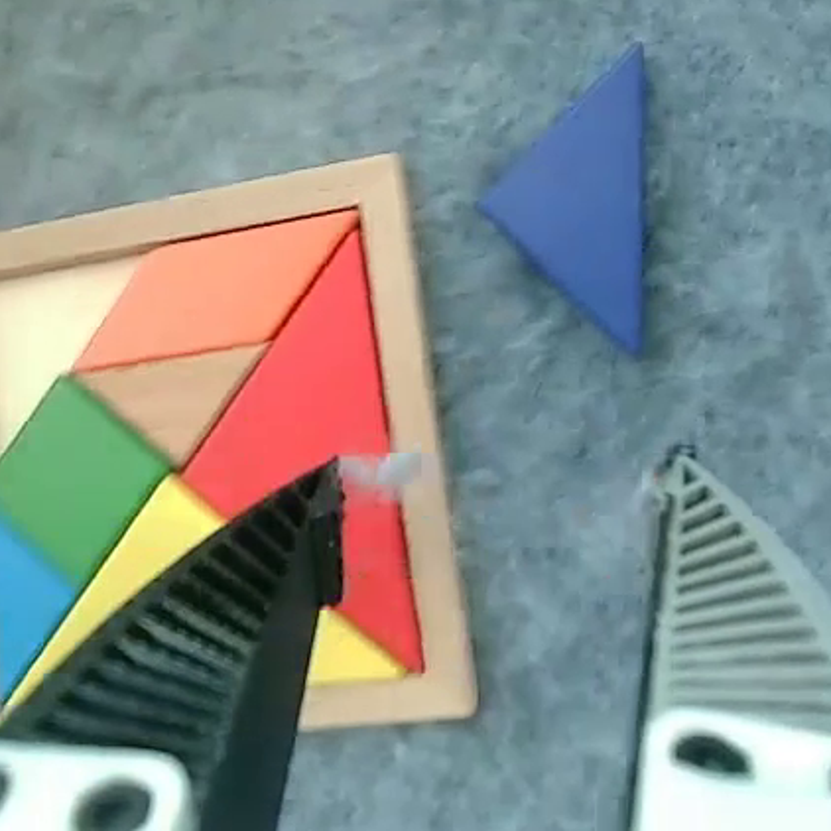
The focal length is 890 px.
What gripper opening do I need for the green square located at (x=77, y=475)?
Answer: 3.4 cm
